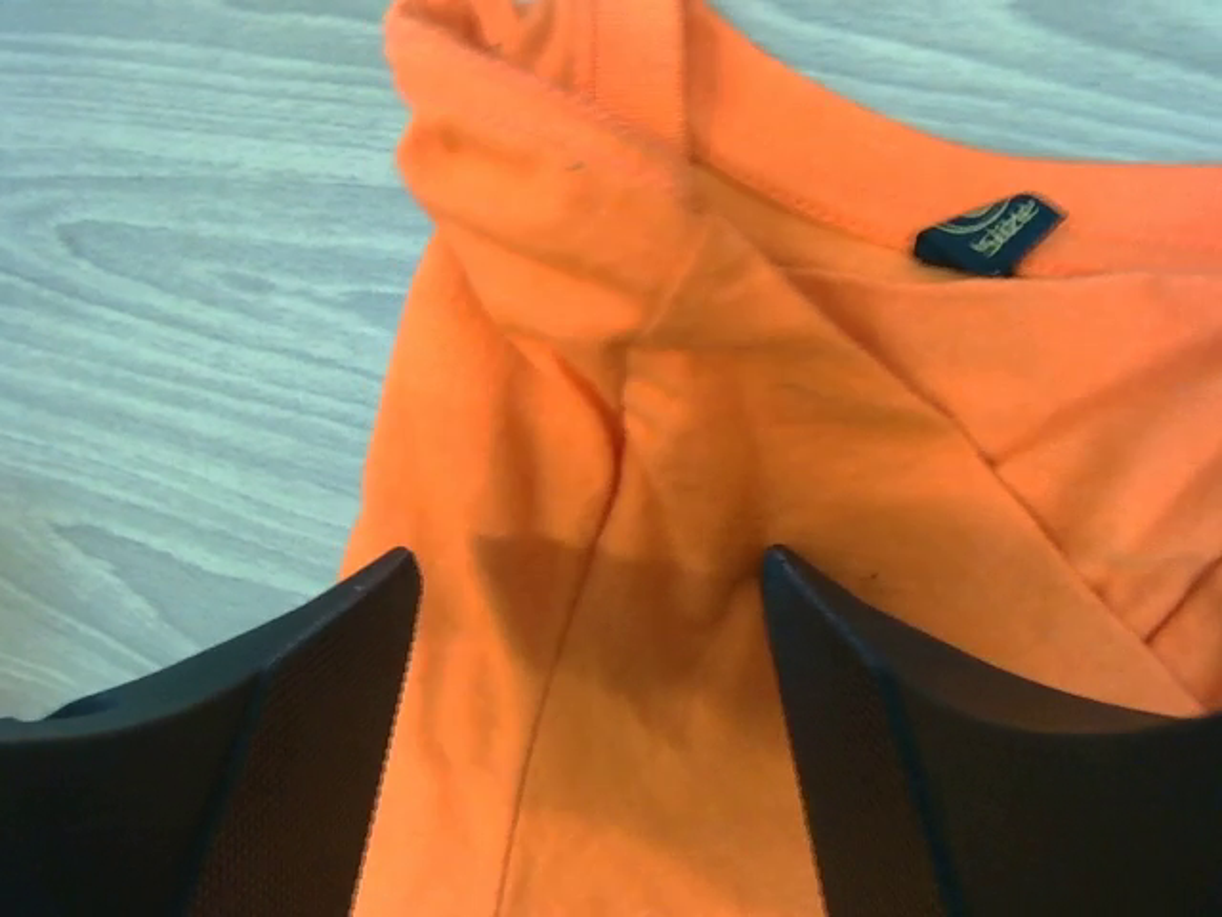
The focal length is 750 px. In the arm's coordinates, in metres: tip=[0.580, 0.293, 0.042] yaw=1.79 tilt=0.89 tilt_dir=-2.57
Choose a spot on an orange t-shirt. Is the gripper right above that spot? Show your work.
Orange t-shirt: at (680, 358)
Going straight down, the gripper lands at: (604, 554)
Error right in the picture: about 0.019 m
Error up in the picture: about 0.040 m
Picture right, in the arm's axes = (cos(yaw), sin(yaw)) = (cos(1.79), sin(1.79)) = (-0.217, 0.976)
Picture up, in the arm's axes = (-sin(yaw), cos(yaw)) = (-0.976, -0.217)
Move = error right * picture right + error up * picture up = 0.019 * (-0.217, 0.976) + 0.040 * (-0.976, -0.217) = (-0.043, 0.010) m
Target = tip + move = (0.580, 0.293) + (-0.043, 0.010) = (0.537, 0.303) m
Length of the move = sqrt((-0.043)^2 + 0.010^2) = 0.044 m
Lined up (within 0.02 m)? 0.044 >= 0.02, so no
